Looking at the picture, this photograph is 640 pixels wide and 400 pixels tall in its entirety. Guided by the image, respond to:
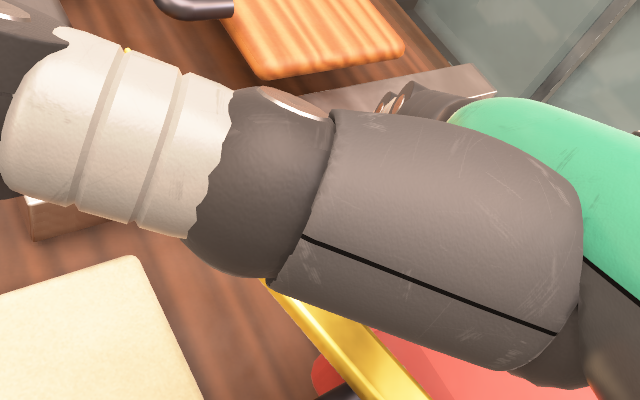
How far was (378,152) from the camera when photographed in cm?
8.2

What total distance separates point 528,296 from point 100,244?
30.7 centimetres

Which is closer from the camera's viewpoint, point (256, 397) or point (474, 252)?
point (474, 252)

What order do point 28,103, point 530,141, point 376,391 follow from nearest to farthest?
point 28,103
point 530,141
point 376,391

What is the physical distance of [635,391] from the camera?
74 mm

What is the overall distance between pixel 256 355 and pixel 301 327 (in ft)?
0.41

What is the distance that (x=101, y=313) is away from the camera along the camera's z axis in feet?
0.99

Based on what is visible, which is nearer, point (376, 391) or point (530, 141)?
point (530, 141)

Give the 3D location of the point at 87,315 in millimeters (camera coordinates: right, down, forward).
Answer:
(-125, 62, 300)

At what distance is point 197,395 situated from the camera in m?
0.29

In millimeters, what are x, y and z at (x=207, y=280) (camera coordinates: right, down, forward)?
(-71, 51, 351)

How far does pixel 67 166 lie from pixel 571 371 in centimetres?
8.1

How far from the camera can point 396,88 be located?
464 mm

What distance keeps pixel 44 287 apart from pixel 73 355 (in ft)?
0.14

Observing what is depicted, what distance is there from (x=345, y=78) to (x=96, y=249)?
10.90 inches

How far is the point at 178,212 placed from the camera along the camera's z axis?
0.08 meters

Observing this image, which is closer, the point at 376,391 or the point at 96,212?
the point at 96,212

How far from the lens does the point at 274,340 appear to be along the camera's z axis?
0.34m

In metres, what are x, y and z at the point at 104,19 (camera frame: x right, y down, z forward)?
(-0.177, -0.148, 0.456)

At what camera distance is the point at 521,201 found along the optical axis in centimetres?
8.4

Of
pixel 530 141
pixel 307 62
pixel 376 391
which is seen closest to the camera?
pixel 530 141

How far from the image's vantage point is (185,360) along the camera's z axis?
1.005ft
